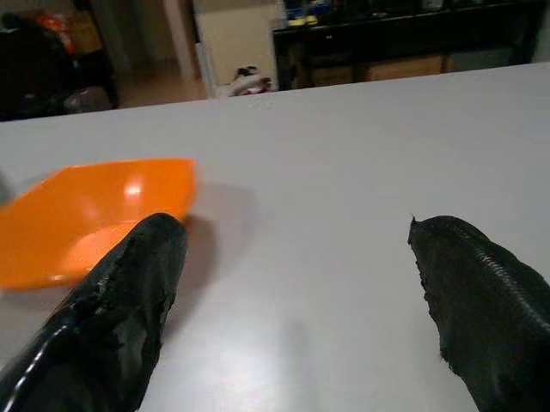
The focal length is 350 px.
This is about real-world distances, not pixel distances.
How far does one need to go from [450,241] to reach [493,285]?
1.6cm

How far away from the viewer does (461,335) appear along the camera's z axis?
77 mm

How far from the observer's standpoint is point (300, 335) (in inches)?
9.27

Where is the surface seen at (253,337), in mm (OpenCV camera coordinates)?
(-15, 93, 239)

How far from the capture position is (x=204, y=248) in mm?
328

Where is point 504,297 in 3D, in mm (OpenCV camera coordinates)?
(42, 17, 64)

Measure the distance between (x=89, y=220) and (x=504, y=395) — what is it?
1.230 ft

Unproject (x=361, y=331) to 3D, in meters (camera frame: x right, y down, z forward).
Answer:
(0.057, 0.085, 0.229)

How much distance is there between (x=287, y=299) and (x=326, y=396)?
0.079 metres

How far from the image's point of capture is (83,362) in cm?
5.7

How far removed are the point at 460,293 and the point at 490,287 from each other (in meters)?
0.010

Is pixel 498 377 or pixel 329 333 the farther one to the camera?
pixel 329 333

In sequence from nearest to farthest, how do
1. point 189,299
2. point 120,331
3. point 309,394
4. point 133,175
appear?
point 120,331
point 309,394
point 189,299
point 133,175

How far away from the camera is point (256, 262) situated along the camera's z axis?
0.304 meters

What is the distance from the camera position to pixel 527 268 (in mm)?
69

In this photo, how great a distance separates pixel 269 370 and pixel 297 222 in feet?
0.514

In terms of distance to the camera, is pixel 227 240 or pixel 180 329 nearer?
pixel 180 329

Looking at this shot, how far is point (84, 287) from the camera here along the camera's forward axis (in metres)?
0.063

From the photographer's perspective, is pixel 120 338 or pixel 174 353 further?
pixel 174 353

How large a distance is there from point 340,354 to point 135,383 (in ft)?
0.579

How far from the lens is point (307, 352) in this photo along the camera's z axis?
0.734ft

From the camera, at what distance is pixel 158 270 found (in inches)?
3.16

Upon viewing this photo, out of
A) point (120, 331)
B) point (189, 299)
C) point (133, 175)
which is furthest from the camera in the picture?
point (133, 175)
